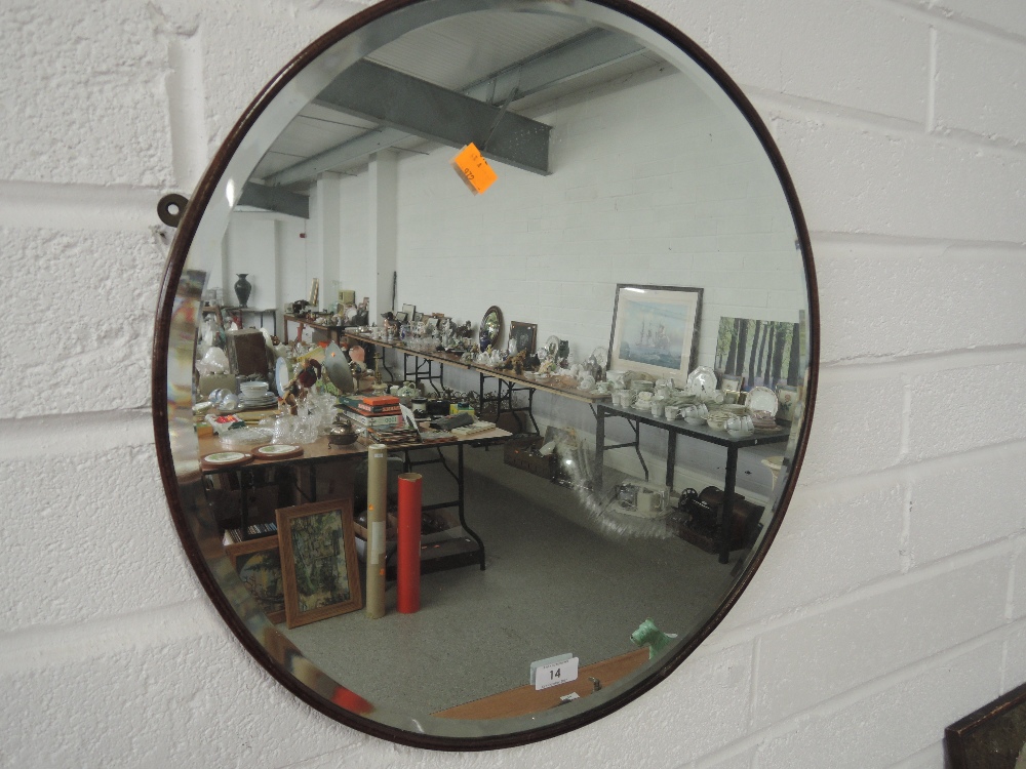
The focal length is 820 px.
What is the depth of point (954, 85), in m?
5.140
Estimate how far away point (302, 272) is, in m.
3.476
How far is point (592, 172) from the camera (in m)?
3.950
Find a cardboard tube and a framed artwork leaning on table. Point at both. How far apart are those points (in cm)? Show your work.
Cardboard tube: at (377, 527), depth ≈ 346.0 cm
Framed artwork leaning on table: at (318, 561), depth ≈ 332.2 cm
Gap in the image plane ≈ 24.3 cm
Depth gap = 346.0 − 332.2 = 13.8 cm
Total distance = √(gap in the image plane² + depth gap²) = √(24.3² + 13.8²) = 27.9 cm
